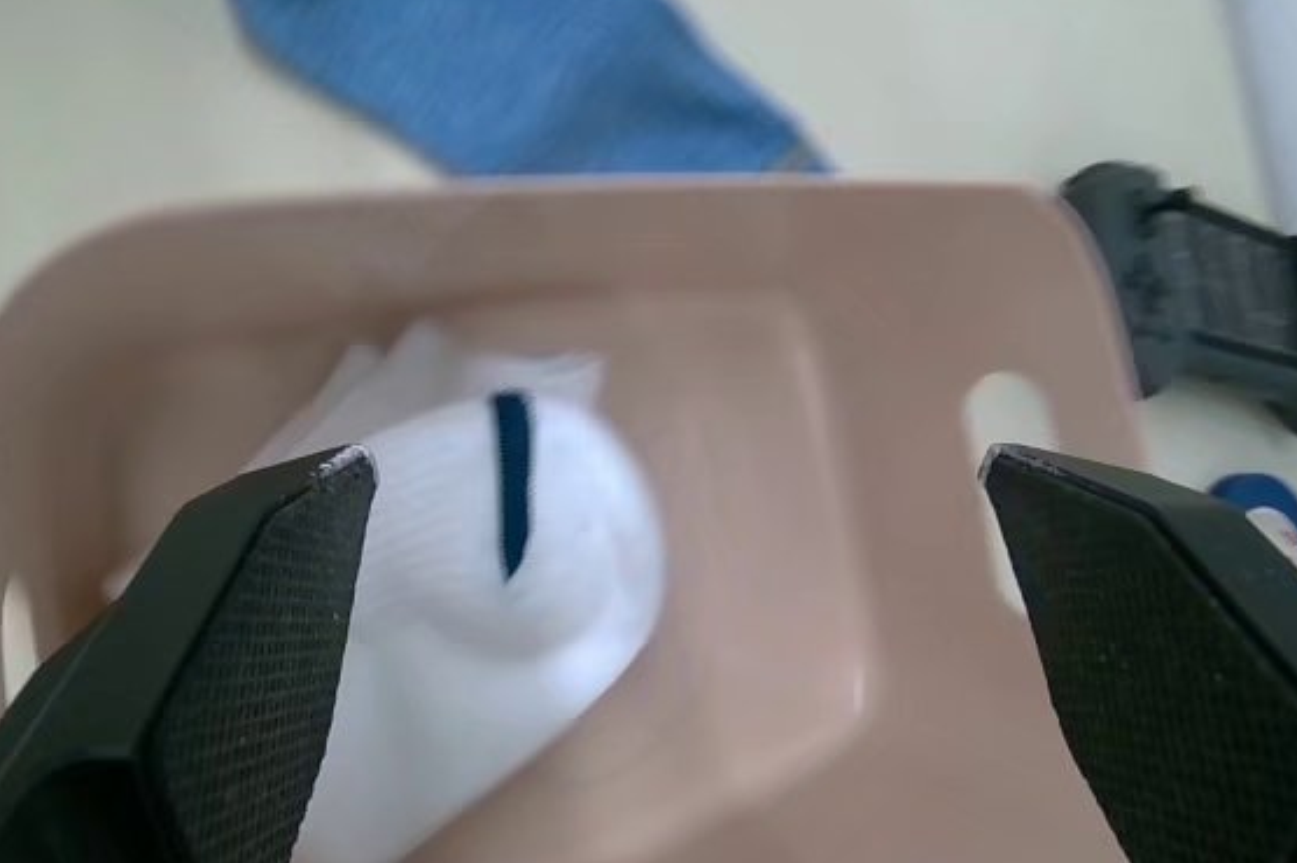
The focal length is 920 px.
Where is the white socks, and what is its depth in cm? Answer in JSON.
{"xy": [498, 593], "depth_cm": 20.7}
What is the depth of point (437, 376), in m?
0.227
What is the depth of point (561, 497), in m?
0.218
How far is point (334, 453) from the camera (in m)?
0.094
